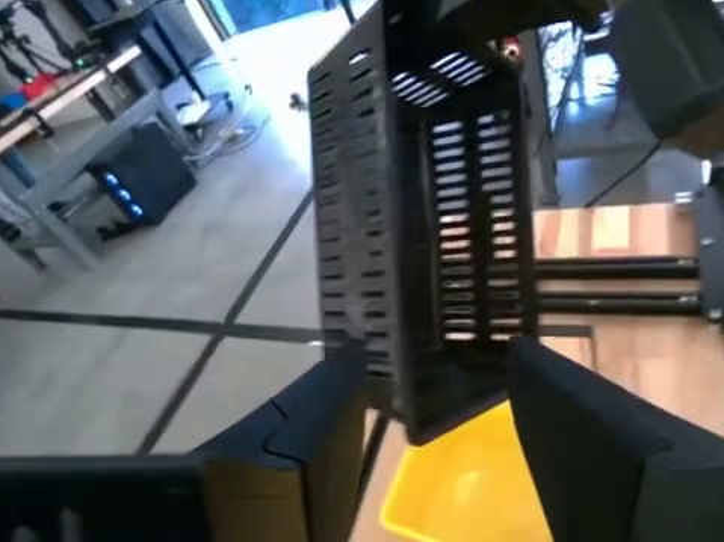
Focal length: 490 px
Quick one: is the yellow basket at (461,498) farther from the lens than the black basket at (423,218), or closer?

farther

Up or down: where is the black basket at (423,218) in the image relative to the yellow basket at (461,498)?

up

